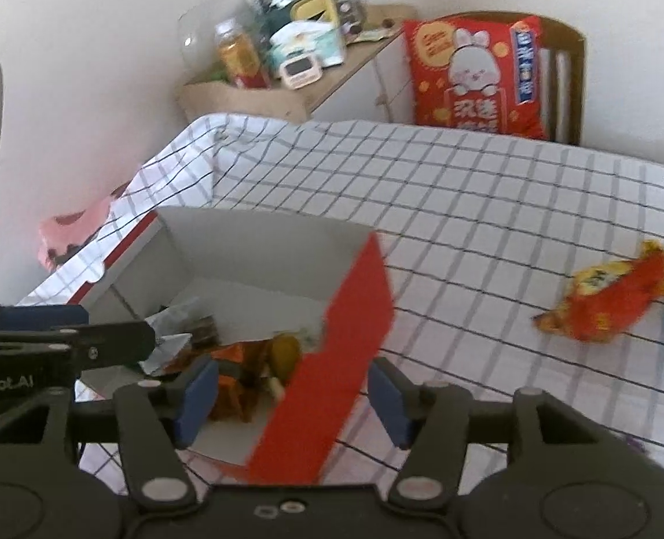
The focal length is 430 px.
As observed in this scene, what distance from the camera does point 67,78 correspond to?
0.655 metres

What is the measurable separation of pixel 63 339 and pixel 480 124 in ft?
3.513

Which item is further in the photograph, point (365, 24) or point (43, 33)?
point (365, 24)

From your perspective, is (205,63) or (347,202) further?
(205,63)

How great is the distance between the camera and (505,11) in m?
0.909

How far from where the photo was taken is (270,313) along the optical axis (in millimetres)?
449

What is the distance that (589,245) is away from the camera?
0.396m

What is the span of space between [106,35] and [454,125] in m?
0.849

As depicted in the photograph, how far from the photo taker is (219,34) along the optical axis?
0.726 meters

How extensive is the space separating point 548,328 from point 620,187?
0.796ft

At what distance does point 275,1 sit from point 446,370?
0.989 m

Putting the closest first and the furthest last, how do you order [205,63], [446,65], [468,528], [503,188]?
1. [468,528]
2. [503,188]
3. [205,63]
4. [446,65]

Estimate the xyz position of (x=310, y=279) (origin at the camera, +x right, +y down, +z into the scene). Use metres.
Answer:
(-0.021, 0.010, 0.429)

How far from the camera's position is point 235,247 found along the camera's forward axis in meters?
0.452

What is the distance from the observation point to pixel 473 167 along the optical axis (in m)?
0.534

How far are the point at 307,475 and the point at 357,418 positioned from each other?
0.069m

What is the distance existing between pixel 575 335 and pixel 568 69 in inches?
34.25

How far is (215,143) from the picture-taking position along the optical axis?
70.1 centimetres

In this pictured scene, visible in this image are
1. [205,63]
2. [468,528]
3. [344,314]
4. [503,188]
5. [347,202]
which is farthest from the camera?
[205,63]

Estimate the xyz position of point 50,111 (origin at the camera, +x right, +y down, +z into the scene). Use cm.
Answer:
(-52.6, -30.0, 64.6)

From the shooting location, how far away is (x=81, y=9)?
630 mm

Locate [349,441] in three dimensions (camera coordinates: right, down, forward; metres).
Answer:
(0.016, 0.140, 0.332)

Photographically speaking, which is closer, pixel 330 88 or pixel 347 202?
pixel 347 202
